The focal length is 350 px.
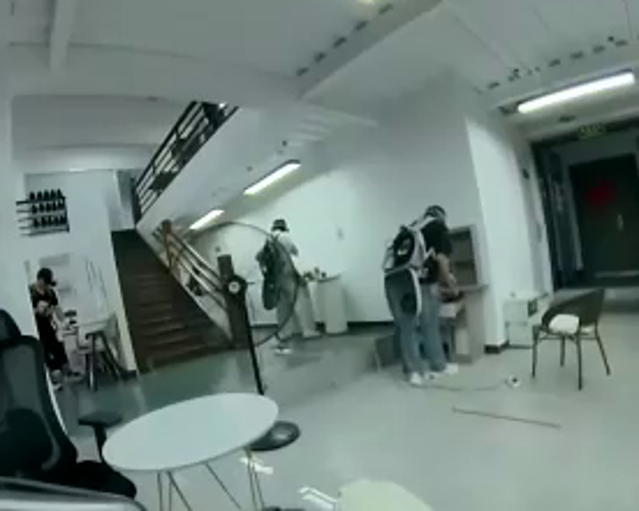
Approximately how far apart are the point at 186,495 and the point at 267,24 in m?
3.097

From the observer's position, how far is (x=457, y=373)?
2.841 meters

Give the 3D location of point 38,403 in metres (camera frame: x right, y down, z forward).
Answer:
(-1.086, 0.520, 1.014)

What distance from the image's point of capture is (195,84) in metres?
2.555

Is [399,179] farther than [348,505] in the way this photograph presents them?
Yes

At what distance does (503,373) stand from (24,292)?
136.43 inches

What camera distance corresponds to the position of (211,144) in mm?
4416

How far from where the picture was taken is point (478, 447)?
1575 millimetres

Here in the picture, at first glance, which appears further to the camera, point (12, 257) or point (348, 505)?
point (12, 257)

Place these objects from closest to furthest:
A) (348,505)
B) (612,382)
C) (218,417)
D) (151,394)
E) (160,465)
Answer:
(160,465) < (348,505) < (218,417) < (612,382) < (151,394)

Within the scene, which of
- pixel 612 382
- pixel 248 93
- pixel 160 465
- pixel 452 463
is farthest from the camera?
pixel 248 93

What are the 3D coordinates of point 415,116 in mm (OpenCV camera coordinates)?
(1036, -1524, 3785)

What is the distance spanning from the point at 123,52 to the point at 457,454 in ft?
10.762

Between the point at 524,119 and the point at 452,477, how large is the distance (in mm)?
4570

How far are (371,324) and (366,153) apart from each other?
2.120 meters

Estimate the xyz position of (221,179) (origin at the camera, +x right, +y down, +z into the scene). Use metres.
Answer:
(-1.384, -1.122, 4.957)

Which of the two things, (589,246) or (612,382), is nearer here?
(612,382)

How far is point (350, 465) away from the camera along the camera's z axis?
1.605 metres

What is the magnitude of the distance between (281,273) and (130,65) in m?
2.778

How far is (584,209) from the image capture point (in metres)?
4.551

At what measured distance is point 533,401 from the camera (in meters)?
2.006

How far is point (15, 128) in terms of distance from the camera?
489.9 centimetres

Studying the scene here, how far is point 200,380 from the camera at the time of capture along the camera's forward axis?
2.856 m
